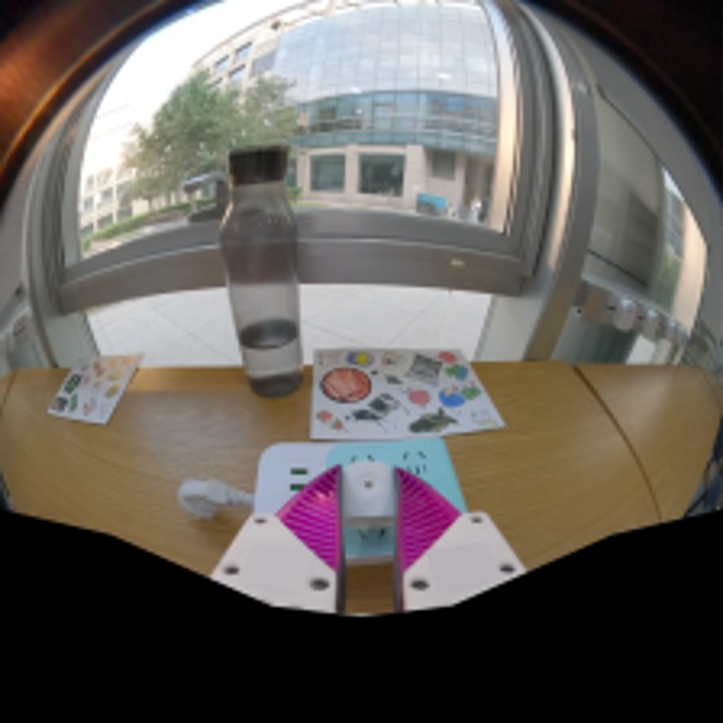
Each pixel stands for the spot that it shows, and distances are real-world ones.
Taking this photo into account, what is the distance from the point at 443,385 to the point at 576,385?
0.240m

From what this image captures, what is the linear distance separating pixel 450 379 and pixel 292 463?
224mm

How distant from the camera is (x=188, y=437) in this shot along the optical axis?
24.4 cm

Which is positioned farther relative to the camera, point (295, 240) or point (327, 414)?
point (327, 414)

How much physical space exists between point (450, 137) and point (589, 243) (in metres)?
0.255

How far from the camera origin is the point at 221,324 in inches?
90.56

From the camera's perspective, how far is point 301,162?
310mm

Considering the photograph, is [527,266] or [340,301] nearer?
[527,266]

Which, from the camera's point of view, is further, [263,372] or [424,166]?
[424,166]

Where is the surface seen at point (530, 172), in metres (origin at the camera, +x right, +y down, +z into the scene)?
(0.245, -0.273, 0.280)

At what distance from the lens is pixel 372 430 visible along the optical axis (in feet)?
0.896

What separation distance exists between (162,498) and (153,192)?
44.1cm

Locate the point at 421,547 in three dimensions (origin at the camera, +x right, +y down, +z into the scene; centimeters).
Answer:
(2.1, 6.6, 8.2)

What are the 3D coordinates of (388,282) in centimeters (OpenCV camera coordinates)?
(3.7, -10.8, 38.0)

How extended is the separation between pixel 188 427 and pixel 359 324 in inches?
85.86

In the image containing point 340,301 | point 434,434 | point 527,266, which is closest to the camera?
point 434,434

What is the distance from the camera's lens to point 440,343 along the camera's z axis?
220.8 cm

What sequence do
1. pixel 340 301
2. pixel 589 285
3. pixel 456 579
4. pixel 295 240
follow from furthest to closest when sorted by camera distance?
pixel 340 301, pixel 589 285, pixel 295 240, pixel 456 579

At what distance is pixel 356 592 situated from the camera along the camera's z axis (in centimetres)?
14.7

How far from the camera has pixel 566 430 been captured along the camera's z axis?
27.6 cm

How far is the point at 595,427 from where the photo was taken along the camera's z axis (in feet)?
0.905

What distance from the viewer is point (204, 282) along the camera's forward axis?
1.135ft

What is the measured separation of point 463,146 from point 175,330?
104.65 inches
